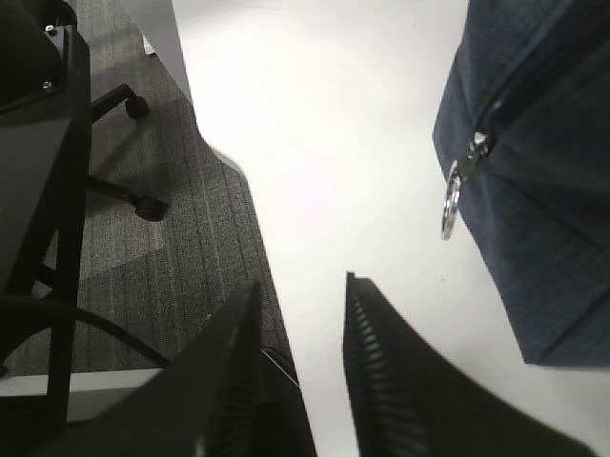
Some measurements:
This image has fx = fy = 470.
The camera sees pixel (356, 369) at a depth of 4 in.
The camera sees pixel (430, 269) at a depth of 9 in.
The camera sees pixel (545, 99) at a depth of 4 in.
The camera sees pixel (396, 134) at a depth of 11 in.
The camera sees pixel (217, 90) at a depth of 14 in.
